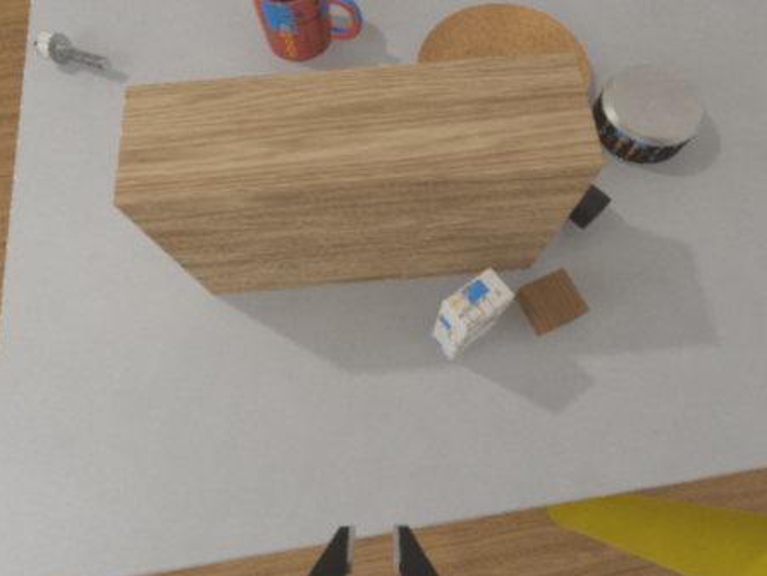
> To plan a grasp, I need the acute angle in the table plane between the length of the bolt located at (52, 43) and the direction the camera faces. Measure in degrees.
66
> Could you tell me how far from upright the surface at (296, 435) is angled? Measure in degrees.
90
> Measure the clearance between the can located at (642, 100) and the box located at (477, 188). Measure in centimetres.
8.9
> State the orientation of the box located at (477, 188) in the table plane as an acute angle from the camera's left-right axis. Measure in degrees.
5
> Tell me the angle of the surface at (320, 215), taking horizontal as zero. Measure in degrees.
90
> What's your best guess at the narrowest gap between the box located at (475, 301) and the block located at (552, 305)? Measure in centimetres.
3.4
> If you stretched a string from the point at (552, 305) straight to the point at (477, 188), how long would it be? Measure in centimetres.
13.9
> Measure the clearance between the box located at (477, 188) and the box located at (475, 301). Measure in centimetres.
3.0
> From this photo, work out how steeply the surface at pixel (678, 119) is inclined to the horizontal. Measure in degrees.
0
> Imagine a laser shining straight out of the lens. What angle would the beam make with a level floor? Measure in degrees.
70
